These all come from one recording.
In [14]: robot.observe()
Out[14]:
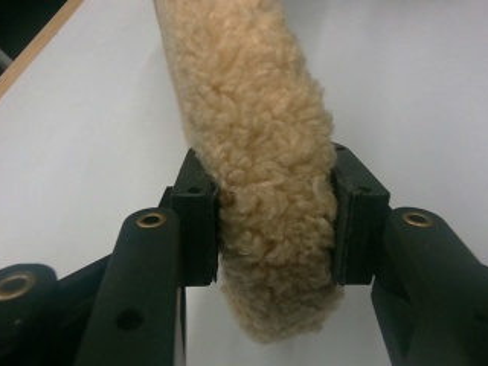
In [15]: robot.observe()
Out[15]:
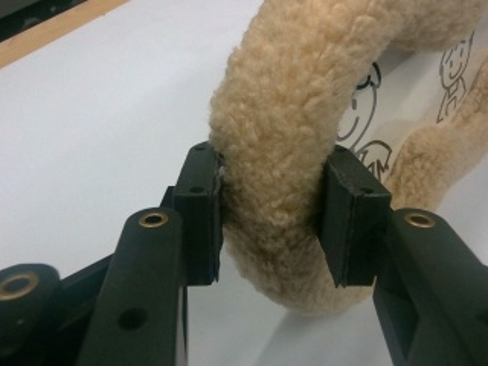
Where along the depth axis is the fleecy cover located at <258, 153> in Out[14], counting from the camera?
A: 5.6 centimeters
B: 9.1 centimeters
B
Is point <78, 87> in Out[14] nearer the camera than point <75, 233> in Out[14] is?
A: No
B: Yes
A
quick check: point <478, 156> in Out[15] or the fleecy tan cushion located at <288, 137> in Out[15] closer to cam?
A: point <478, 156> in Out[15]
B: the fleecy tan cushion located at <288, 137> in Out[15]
B
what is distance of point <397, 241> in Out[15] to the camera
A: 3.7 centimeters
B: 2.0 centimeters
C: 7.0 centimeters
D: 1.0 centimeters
C
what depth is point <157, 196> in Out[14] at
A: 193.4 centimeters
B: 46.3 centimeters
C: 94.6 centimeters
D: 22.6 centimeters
D
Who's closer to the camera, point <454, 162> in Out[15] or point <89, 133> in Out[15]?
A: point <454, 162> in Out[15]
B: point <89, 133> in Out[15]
A
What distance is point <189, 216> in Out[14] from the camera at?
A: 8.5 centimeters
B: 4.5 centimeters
A
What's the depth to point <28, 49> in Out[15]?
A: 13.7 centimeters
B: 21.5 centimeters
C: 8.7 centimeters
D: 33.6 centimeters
D
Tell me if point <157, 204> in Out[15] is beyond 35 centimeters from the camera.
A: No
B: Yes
A
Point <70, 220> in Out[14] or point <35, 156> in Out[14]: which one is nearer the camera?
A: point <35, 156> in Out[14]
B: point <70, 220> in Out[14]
B
